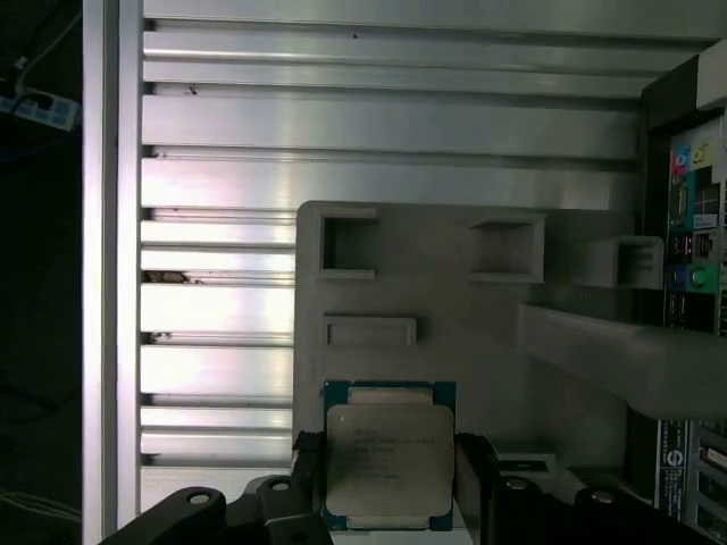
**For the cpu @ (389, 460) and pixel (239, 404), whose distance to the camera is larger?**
pixel (239, 404)

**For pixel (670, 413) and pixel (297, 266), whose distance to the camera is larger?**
pixel (297, 266)

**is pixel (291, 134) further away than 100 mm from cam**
yes

